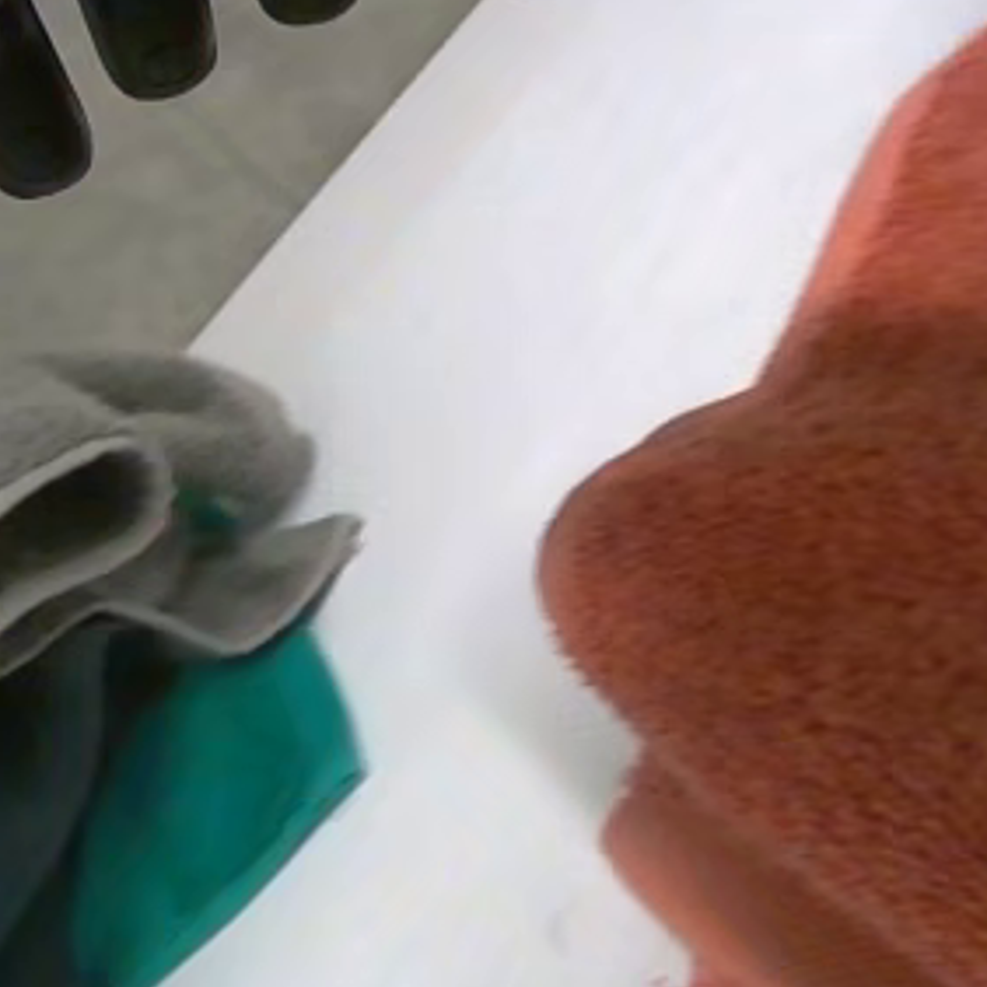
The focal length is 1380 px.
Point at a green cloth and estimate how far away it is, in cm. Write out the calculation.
Pixel: (243, 761)
Edges: (74, 944), (325, 666)
Span in the image = sqrt((325 - 74)^2 + (944 - 666)^2) = 375 px
Real span: about 9.2 cm
Distance = focal length * real span / span in the image = 1380 * 9.2 / 375 = 33.9 cm
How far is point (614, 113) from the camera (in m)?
0.49
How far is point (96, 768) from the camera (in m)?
0.36
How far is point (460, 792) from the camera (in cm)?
30.5
